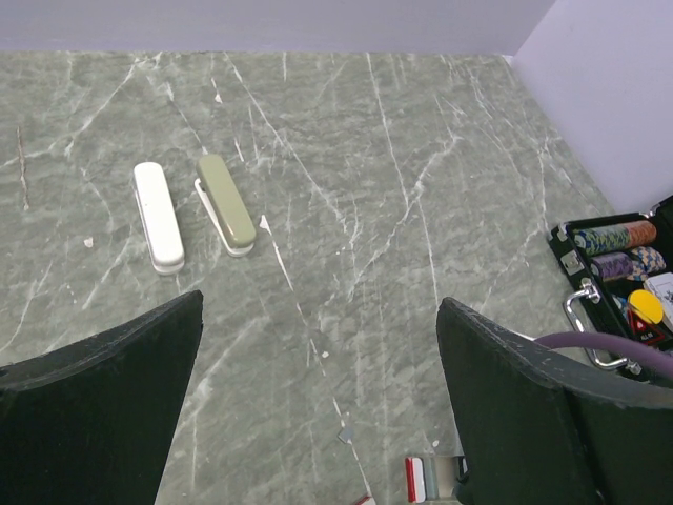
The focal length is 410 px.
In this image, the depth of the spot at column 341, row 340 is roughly 43.5 centimeters.
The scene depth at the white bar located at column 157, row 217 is 38.7 centimeters.
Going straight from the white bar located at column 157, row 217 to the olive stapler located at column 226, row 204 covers 6.7 centimeters.
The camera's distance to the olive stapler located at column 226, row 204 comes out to 41.8 centimeters.
